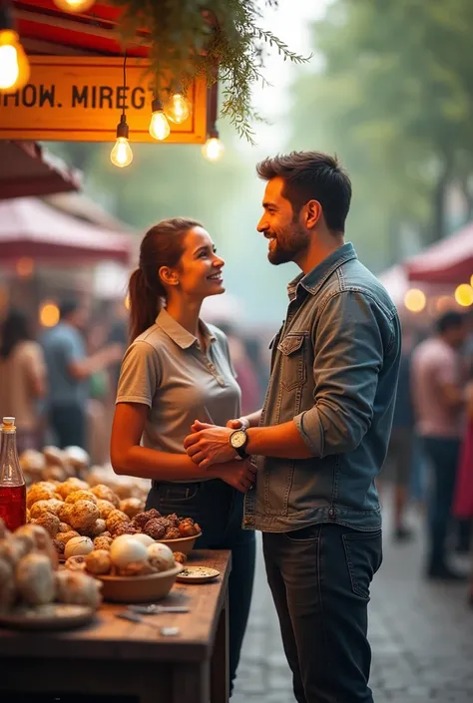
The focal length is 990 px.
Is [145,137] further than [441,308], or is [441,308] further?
[441,308]

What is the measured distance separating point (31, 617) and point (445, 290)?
1393 centimetres

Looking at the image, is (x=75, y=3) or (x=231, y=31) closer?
(x=75, y=3)

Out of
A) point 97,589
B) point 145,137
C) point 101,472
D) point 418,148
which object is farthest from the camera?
point 418,148

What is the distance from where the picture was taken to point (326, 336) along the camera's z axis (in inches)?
134

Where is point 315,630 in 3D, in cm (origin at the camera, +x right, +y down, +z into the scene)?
(27, 95, 339)

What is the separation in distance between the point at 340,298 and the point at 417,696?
3.23m

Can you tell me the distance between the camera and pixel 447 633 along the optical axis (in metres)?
7.27

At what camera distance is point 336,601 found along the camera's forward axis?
3379mm

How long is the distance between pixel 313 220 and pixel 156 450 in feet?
3.68

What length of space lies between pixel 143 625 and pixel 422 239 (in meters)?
26.4

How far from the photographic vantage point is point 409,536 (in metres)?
11.5

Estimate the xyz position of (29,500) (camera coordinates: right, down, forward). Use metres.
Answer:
(-0.84, 0.60, 4.03)

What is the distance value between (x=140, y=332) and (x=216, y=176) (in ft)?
124

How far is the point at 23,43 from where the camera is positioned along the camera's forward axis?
438cm

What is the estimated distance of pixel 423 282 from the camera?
10.9m

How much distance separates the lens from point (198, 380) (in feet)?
13.5

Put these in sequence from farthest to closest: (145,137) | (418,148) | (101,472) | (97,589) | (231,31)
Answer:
(418,148), (101,472), (145,137), (231,31), (97,589)

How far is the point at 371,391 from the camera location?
337 centimetres

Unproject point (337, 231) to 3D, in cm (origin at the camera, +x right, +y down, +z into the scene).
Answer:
(37, -44, 368)

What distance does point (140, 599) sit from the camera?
2965 millimetres

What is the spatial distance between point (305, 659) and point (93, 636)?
1.05m

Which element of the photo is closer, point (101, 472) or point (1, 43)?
point (1, 43)
